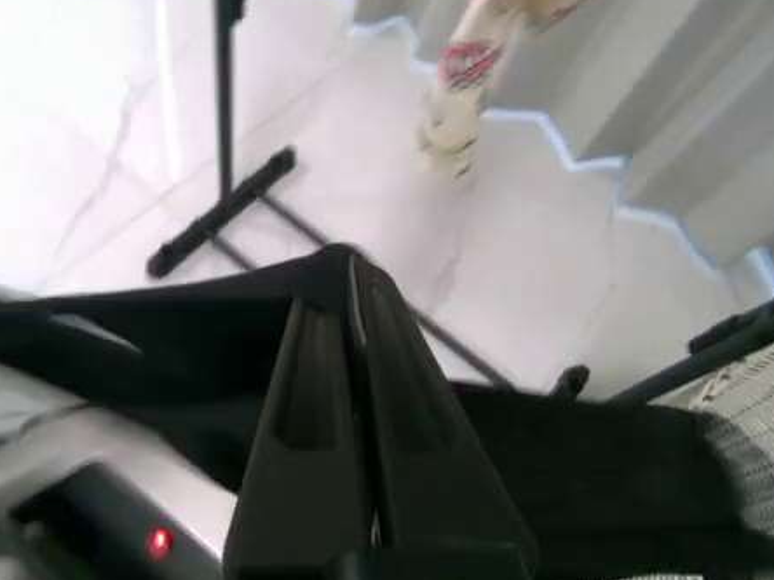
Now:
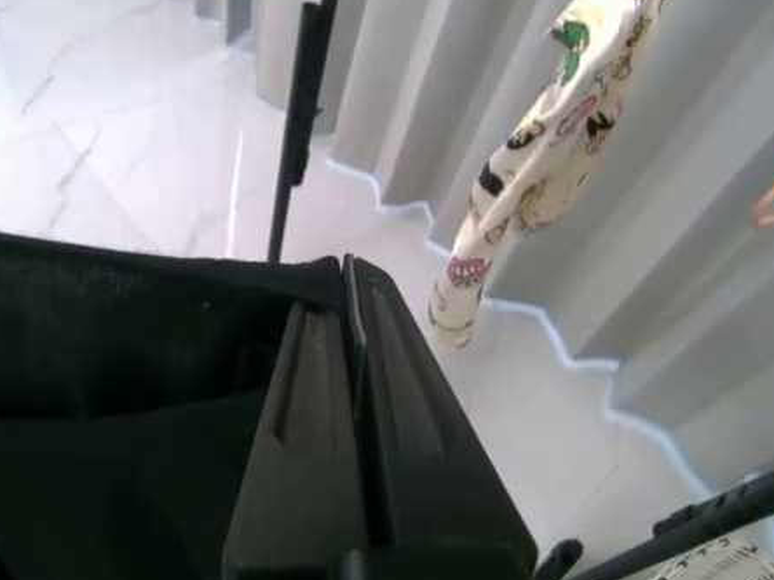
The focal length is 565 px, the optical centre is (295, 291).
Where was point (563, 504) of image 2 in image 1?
[568, 324]
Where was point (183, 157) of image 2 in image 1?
[95, 20]
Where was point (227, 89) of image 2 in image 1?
out of view
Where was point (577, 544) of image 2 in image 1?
[584, 369]
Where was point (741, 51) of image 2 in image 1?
out of view
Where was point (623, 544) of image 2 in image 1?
[627, 360]
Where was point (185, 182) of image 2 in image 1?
[104, 50]
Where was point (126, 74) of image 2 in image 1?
out of view
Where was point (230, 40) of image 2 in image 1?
out of view
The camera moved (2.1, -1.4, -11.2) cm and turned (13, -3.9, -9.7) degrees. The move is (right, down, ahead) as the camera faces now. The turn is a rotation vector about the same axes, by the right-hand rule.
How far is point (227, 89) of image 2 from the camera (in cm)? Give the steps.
Same point in image 1: out of view, so can't triangulate
Depth ≈ 177.2 cm
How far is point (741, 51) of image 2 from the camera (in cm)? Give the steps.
Same point in image 1: out of view, so can't triangulate
Depth ≈ 79.0 cm
